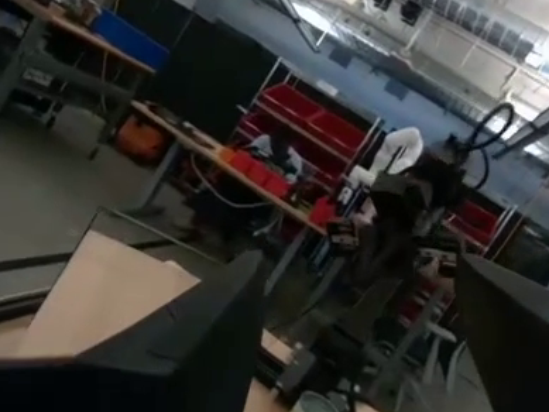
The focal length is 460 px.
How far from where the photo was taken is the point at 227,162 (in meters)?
3.337

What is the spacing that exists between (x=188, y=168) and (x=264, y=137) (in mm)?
687

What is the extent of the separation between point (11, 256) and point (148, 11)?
3.109 meters

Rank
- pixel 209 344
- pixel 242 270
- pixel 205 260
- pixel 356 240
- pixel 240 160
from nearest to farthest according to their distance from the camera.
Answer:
1. pixel 209 344
2. pixel 242 270
3. pixel 356 240
4. pixel 240 160
5. pixel 205 260

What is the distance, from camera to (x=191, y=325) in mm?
71

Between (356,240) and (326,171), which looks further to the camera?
(326,171)

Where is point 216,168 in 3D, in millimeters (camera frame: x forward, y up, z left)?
(3594, 289, 433)

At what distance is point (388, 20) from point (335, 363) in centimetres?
435.9

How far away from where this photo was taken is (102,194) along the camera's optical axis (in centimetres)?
376.4

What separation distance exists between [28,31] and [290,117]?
2299 millimetres

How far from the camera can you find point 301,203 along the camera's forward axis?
3345 millimetres

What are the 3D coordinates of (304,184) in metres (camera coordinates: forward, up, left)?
(3.436, 0.165, -0.231)

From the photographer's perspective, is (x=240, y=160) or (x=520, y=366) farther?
(x=240, y=160)

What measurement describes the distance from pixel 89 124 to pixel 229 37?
187.6 cm

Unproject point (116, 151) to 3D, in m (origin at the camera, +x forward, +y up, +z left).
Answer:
(5.077, 0.582, 1.664)

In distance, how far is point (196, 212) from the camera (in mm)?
3764

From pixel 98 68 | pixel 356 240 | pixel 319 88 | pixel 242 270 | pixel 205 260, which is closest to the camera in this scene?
pixel 242 270

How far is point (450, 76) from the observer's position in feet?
14.481

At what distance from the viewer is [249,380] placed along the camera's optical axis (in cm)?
9.2

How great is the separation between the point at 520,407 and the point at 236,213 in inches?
139.55

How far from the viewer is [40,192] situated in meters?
3.193

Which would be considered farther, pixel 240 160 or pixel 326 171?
pixel 326 171

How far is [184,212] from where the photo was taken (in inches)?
168.13
